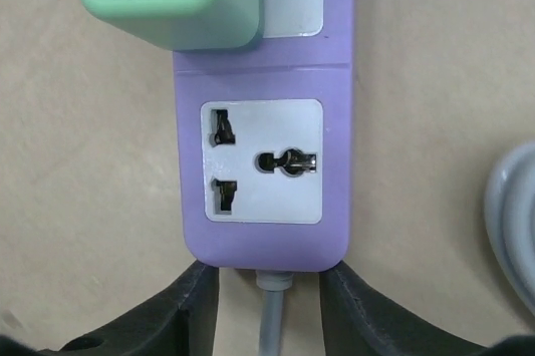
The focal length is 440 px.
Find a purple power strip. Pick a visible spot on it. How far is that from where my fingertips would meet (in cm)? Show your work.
Where the fingertips would meet: at (269, 261), depth ≈ 15.0 cm
Purple power strip: at (296, 68), depth ≈ 10.3 cm
Ahead = object depth − fingertip depth = 10.3 − 15.0 = -4.7 cm
Right of the fingertips ≈ 0.7 cm
Down from the fingertips ≈ -5.0 cm
Distance = √(ahead² + right² + down²) = √((-4.7)² + 0.7² + (-5.0)²) = 6.9 cm
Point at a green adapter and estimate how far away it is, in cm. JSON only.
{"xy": [190, 9], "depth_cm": 7.0}
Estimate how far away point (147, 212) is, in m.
0.16
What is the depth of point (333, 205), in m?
0.11
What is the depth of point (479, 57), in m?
0.13
